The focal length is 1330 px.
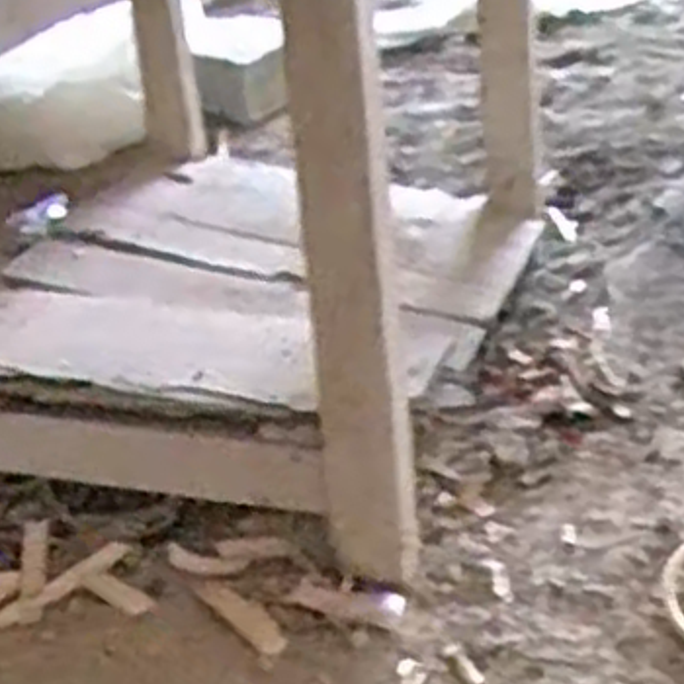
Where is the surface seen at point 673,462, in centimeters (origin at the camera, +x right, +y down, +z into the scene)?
(26.9, 9.6, 111.1)

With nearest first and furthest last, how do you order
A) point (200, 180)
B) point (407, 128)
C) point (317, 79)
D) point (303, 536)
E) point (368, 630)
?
point (317, 79) < point (368, 630) < point (303, 536) < point (200, 180) < point (407, 128)

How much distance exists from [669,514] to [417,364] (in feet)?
0.74

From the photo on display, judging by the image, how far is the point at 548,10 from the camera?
2.39m

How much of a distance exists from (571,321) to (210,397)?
44.8 cm

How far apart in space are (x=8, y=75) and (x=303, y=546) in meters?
1.08

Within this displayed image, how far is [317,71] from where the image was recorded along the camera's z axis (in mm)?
839

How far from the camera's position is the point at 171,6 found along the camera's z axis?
1433 millimetres

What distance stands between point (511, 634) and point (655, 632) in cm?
9.7

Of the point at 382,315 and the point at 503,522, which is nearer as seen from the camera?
the point at 382,315

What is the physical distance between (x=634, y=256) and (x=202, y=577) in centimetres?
64.4

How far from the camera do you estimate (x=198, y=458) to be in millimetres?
1081

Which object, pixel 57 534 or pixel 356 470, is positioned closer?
pixel 356 470

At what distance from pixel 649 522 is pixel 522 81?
528 millimetres

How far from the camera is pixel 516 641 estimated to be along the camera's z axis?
94.5 centimetres

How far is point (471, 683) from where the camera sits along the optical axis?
0.91 meters

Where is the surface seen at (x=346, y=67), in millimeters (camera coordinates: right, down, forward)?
(3, -173, 829)

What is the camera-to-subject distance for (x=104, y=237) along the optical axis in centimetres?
131.2

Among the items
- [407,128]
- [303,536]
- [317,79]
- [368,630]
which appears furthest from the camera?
[407,128]

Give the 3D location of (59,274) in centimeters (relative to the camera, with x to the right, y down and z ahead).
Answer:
(-28.0, -6.6, 130.2)

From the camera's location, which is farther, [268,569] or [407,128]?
[407,128]

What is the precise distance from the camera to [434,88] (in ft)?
7.04

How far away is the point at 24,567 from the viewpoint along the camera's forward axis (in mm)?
1067
